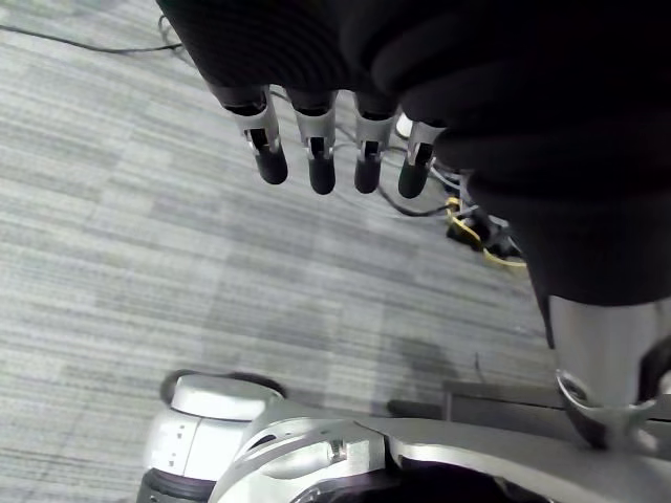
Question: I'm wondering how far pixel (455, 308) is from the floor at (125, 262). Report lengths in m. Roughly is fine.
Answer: Straight line: 0.70 m.

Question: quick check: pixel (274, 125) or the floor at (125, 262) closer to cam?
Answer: Closer: pixel (274, 125)

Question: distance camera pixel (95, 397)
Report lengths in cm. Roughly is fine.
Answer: I'd estimate 50 cm.

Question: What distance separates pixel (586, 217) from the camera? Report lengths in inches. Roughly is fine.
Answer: Somewhere near 2 in.

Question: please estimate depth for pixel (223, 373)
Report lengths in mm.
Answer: Looks like 568 mm.

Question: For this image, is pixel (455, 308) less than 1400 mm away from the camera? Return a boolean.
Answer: True

